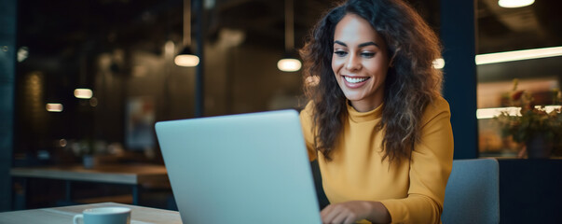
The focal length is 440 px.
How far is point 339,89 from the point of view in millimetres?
1557

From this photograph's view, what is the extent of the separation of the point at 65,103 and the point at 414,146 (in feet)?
11.2

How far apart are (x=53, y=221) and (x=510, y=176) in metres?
2.28

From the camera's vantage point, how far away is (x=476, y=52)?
2.64m

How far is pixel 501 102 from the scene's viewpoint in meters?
2.76

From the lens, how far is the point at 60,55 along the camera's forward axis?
3.78 metres

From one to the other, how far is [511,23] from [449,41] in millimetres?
459

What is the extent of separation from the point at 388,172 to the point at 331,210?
0.53 m

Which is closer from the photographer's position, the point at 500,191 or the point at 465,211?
the point at 465,211

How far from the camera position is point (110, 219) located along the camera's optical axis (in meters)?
0.83

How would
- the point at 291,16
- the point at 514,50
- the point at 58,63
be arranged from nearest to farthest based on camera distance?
the point at 514,50 → the point at 58,63 → the point at 291,16

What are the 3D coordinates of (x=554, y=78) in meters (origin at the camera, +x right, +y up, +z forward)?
(1.68, 0.20, 2.68)

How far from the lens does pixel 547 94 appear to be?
266 cm

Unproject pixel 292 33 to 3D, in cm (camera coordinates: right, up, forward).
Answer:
(23, 163, 902)

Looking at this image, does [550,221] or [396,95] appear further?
[550,221]

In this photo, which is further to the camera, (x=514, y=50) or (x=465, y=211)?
(x=514, y=50)

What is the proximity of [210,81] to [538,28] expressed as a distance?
20.9ft

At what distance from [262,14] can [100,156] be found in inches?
194

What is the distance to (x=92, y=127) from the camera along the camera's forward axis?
416 cm

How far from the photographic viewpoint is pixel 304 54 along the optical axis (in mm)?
1663

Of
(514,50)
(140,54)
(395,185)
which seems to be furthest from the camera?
(140,54)

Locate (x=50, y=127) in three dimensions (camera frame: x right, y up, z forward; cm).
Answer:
(-193, -13, 365)

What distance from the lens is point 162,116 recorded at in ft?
21.2
